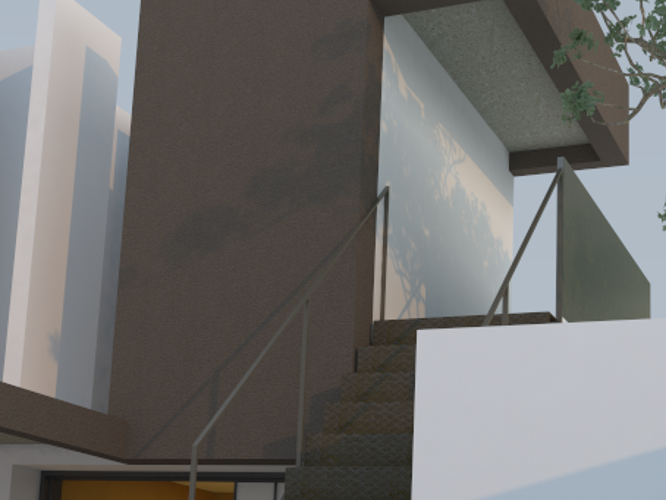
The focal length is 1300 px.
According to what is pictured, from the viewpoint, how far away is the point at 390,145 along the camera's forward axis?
8.89m

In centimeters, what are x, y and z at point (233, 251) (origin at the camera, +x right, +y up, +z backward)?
(-65, -1, -853)

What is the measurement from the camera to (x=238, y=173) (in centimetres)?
868

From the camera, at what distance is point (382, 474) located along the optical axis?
264 inches

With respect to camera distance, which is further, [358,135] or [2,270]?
[2,270]

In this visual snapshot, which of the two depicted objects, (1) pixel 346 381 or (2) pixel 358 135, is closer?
(1) pixel 346 381

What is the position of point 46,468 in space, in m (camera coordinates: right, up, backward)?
(-2.10, -1.60, -9.27)

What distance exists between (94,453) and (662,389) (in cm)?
426

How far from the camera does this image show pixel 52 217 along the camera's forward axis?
9842 millimetres

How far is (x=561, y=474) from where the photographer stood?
5.18m

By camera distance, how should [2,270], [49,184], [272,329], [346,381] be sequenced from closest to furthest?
[346,381], [272,329], [49,184], [2,270]

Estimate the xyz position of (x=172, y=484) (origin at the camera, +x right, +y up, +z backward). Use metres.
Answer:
(-1.41, -2.07, -11.25)

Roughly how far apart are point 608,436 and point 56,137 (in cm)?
603

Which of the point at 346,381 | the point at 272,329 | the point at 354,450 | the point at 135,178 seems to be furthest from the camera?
the point at 135,178

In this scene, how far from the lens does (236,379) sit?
325 inches

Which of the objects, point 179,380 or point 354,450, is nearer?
point 354,450

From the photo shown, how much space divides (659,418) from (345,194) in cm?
358

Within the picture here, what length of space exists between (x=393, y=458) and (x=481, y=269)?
13.2 ft

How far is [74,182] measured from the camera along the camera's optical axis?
1017 centimetres

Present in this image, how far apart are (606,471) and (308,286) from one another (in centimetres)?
341

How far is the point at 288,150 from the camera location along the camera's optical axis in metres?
8.58

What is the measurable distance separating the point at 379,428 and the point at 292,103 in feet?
8.08

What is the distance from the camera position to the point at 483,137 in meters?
11.0
